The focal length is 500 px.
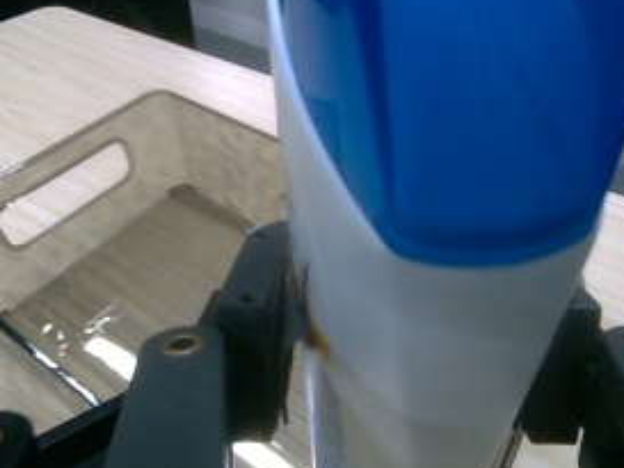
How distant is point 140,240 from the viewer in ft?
1.066

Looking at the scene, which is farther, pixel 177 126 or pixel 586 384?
pixel 177 126

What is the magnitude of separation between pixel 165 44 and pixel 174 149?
0.782ft

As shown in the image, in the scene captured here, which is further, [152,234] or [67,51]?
[67,51]

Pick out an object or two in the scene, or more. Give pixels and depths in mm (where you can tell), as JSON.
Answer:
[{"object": "bottle", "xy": [426, 236]}, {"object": "bin", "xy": [69, 249], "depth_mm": 304}]

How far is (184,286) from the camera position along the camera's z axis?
30.1cm

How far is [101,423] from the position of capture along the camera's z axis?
0.066 metres

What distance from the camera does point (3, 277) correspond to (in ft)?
0.906

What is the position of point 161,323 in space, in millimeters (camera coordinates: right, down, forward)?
(-84, 50, 284)

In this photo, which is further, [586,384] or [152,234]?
[152,234]

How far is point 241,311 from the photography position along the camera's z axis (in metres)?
0.073

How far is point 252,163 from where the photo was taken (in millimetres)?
305

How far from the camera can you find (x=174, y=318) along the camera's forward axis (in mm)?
285

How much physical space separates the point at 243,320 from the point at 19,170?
235mm

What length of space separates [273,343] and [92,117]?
411mm

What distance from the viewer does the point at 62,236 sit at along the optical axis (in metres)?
0.296

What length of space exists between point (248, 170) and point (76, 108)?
0.215 metres

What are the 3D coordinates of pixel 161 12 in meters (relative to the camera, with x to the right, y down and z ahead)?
(-0.408, -0.603, 1.356)
